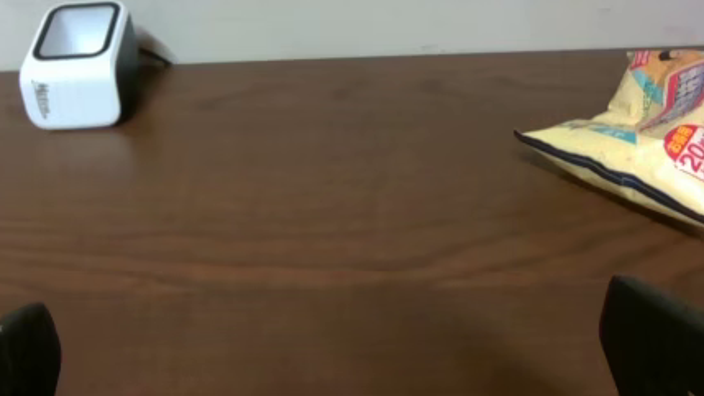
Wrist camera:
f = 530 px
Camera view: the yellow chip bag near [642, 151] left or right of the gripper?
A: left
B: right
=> B
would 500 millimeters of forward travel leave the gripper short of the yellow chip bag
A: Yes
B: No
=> B
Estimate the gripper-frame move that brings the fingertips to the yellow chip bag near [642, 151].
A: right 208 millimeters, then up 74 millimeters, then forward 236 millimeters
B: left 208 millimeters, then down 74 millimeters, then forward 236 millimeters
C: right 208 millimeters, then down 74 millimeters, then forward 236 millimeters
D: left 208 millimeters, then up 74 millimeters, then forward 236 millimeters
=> C
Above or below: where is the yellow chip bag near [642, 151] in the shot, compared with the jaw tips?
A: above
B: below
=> A
